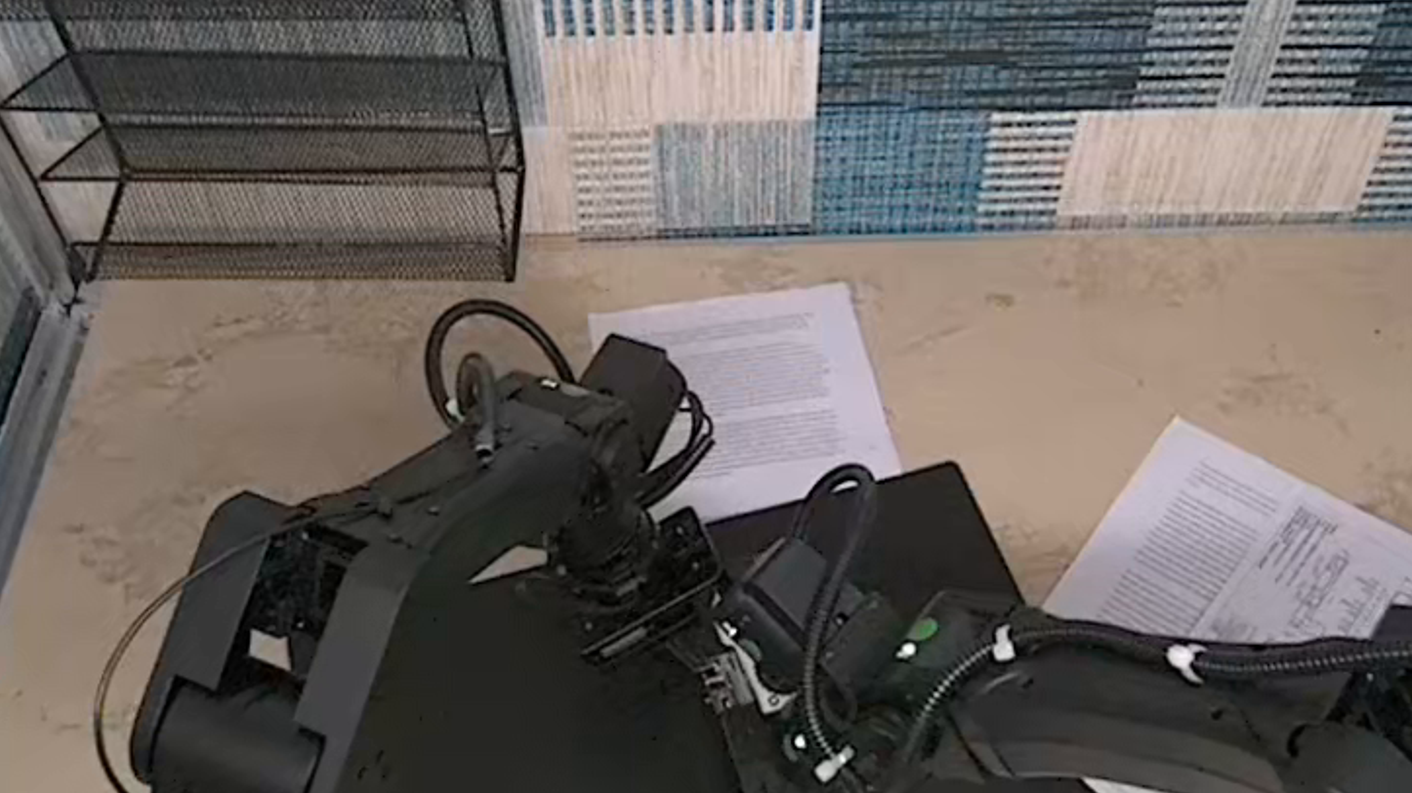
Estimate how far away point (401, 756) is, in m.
0.610
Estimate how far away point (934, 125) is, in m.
1.197
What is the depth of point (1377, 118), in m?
1.192
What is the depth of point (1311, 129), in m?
1.200
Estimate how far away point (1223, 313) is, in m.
1.203
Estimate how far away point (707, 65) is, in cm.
114.7
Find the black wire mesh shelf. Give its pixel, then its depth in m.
(211, 59), 1.126 m
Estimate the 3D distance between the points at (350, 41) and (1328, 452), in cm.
79.5
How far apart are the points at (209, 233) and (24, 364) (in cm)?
18.4
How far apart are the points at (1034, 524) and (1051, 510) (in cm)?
2.3
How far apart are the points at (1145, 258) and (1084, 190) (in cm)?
8.0
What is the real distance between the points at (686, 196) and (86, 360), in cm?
50.0
